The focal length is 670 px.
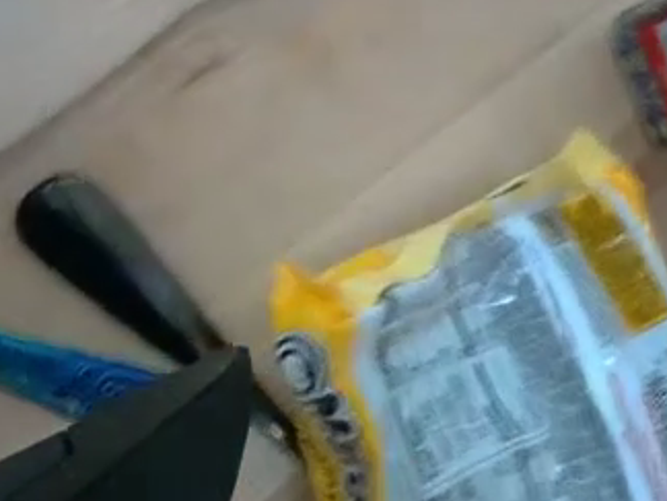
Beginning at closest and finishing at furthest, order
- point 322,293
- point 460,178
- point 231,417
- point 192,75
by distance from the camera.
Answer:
1. point 231,417
2. point 322,293
3. point 192,75
4. point 460,178

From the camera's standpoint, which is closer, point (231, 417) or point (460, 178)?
point (231, 417)

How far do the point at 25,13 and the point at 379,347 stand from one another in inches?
3.99

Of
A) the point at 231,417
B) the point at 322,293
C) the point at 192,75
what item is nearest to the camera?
the point at 231,417

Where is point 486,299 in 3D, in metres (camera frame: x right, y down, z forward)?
(0.034, 0.011, 0.145)

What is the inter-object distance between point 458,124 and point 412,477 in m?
0.094

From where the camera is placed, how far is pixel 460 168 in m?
0.180

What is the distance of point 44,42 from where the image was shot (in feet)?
0.489

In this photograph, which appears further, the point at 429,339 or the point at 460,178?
the point at 460,178

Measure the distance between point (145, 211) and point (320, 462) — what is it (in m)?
0.068

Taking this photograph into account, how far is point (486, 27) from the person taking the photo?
7.22 inches

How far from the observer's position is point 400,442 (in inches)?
5.33

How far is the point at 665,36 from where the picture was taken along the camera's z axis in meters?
0.180

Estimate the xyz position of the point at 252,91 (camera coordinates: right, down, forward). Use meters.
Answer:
(-0.019, -0.038, 0.162)

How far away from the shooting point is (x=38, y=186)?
14.6cm

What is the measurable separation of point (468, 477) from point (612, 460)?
0.034 metres

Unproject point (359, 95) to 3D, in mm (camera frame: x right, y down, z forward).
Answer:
(7, -39, 171)

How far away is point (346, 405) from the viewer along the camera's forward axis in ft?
0.439

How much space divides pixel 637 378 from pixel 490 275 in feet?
0.143

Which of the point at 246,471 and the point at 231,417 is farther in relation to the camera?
the point at 246,471

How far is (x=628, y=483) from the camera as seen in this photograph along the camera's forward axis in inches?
5.48

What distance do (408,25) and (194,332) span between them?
95 mm

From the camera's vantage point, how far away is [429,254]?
0.146 metres
